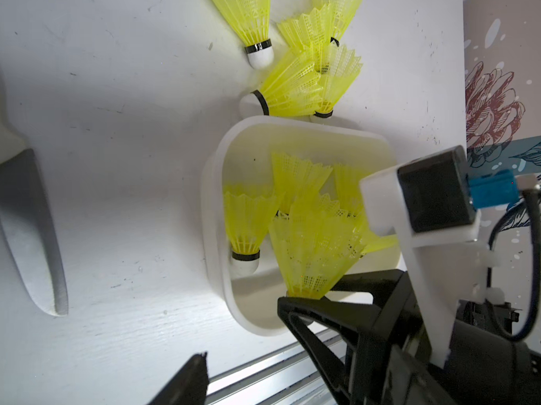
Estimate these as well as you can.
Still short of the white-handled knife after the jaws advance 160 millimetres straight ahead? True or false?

false

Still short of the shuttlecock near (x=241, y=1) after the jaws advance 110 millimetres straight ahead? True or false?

true

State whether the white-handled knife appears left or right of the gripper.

left

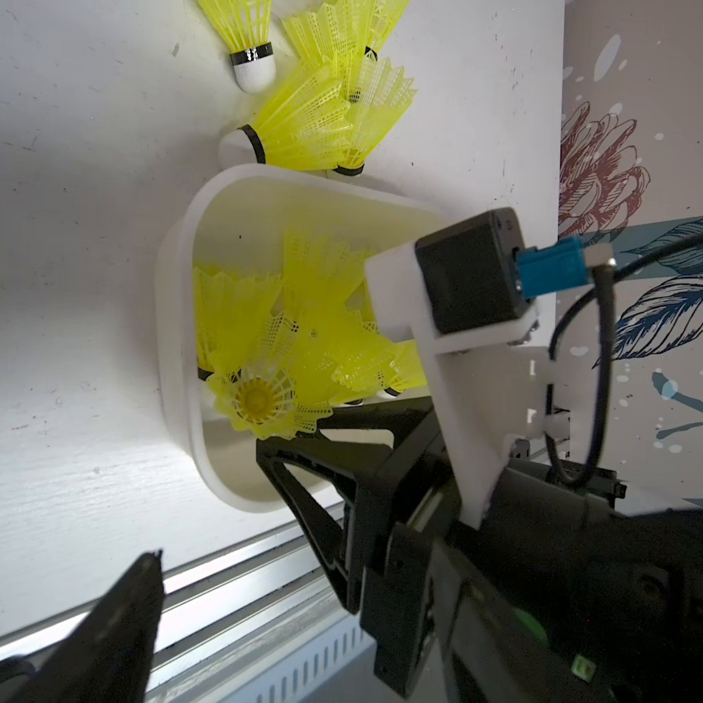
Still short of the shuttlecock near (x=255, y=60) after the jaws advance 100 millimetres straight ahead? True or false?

true

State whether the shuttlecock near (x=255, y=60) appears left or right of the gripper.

left

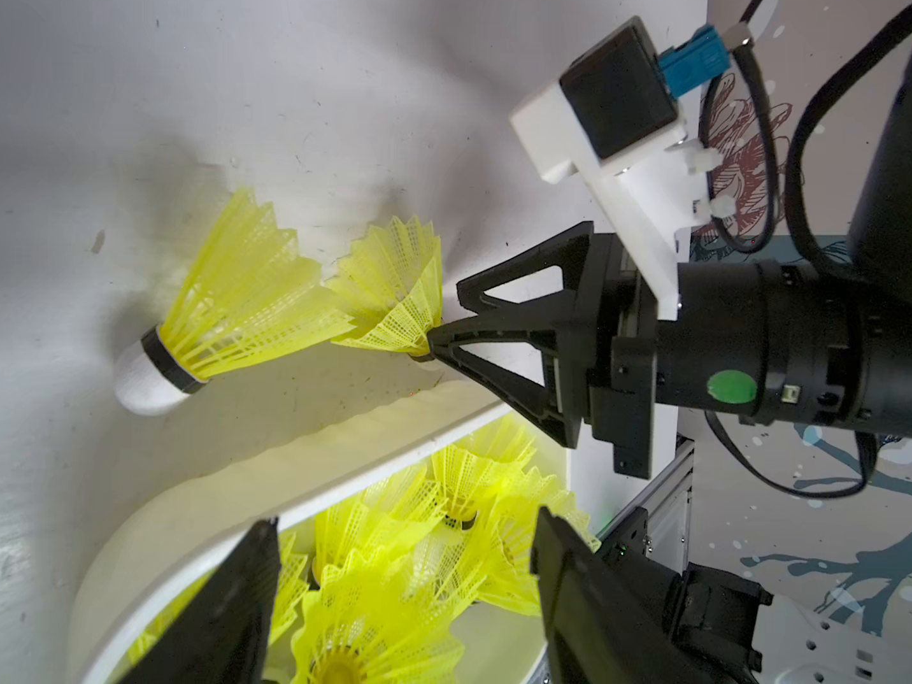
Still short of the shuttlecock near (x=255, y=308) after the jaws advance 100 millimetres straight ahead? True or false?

false

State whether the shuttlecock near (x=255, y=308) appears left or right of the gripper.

left

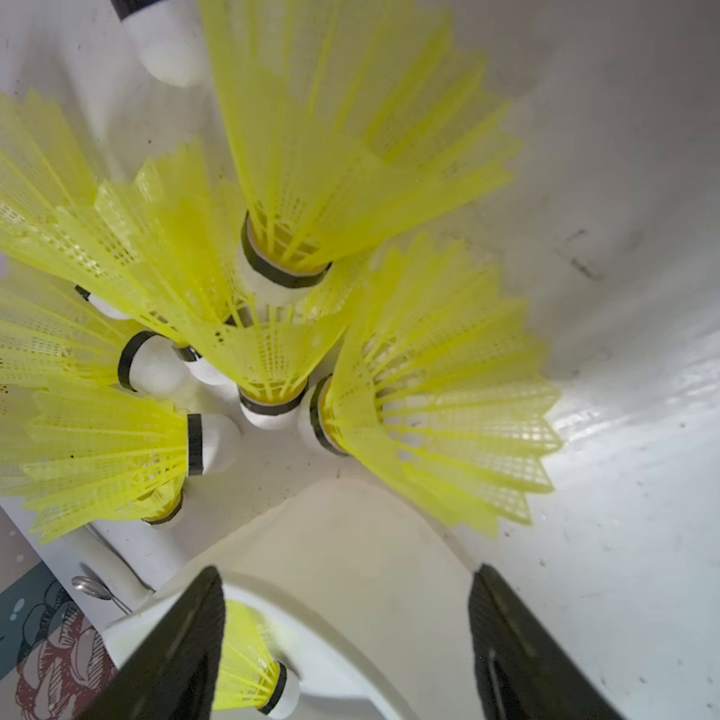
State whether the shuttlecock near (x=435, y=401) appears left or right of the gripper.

right

